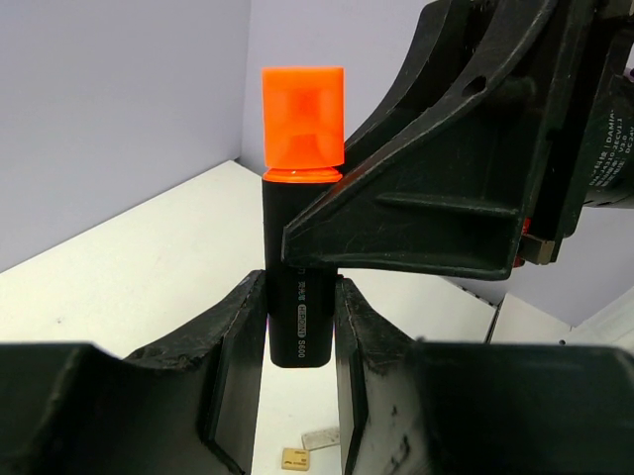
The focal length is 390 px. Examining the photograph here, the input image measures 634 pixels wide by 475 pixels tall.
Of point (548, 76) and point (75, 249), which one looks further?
point (75, 249)

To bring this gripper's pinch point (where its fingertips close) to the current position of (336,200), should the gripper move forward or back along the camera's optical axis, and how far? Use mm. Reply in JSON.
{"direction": "back", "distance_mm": 26}

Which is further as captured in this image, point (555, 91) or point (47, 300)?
point (47, 300)

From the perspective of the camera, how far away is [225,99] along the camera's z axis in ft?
2.82

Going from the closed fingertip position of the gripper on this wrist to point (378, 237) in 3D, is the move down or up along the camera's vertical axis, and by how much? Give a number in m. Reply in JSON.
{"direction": "up", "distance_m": 0.018}

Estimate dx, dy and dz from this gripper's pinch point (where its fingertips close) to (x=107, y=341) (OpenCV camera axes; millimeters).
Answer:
(-299, 130, 412)

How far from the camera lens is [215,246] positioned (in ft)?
2.44

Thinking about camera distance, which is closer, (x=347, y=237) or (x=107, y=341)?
(x=347, y=237)

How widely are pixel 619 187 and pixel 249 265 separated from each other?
2.033 feet

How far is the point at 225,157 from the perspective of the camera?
3.164ft

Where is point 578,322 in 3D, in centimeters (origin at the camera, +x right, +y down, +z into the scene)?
(50.0, 15.5, 73.7)

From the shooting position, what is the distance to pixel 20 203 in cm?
59.2

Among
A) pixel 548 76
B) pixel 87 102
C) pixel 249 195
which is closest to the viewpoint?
pixel 548 76

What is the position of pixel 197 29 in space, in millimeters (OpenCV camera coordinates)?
(-218, -387, 704)

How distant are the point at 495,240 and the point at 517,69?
0.06m

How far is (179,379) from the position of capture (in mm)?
49

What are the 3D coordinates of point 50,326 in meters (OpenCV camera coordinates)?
(-0.390, 0.124, 0.562)

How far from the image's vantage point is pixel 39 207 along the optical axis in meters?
0.62

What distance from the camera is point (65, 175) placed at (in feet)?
2.08

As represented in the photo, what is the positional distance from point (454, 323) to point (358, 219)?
65.2cm

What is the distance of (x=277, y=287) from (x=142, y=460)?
94 mm

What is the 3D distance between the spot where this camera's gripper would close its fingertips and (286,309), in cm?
1.2

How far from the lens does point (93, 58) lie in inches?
22.71

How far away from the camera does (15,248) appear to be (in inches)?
24.40

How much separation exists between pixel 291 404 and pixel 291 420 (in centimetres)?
2.2

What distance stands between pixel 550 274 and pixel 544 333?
11.2cm

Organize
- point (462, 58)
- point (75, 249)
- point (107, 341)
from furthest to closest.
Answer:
point (75, 249) > point (107, 341) > point (462, 58)
